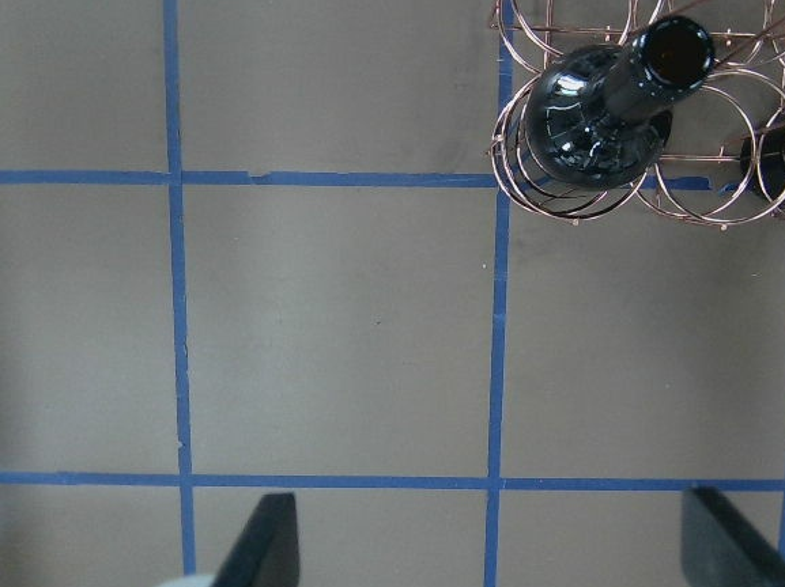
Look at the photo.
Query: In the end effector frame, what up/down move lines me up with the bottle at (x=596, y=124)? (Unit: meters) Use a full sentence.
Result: In the end effector frame, the vertical misalignment between the approach axis and the bottle at (x=596, y=124) is 0.113 metres up.
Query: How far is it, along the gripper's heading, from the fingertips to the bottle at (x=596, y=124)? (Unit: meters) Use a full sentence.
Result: The forward distance from the fingertips along the gripper's axis to the bottle at (x=596, y=124) is 0.133 metres.
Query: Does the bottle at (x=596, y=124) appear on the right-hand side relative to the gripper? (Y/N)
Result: Y
